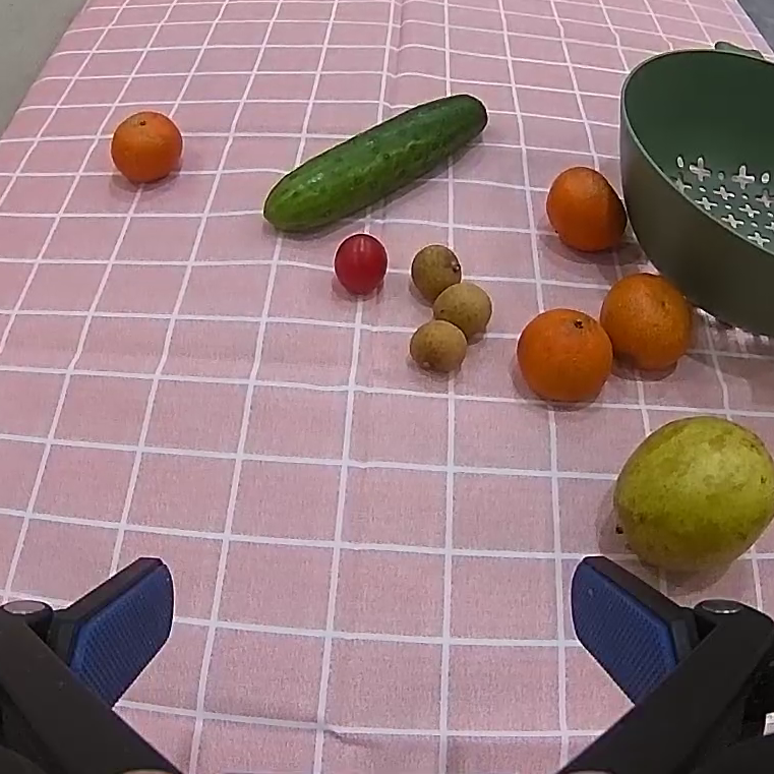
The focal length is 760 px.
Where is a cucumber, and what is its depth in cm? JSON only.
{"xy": [358, 171], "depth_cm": 41.0}
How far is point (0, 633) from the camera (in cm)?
8.8
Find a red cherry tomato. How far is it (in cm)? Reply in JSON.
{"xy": [358, 262], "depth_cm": 38.2}
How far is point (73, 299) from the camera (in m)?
0.396
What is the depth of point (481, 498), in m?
0.333
